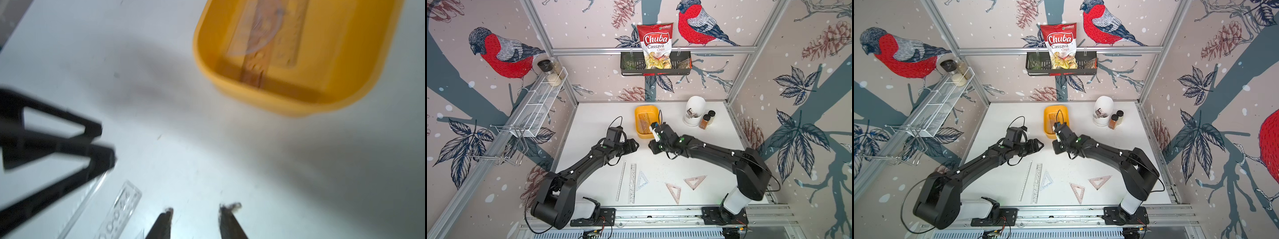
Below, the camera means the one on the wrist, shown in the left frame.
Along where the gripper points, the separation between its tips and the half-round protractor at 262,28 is 19.8 cm.
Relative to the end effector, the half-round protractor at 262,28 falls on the right.
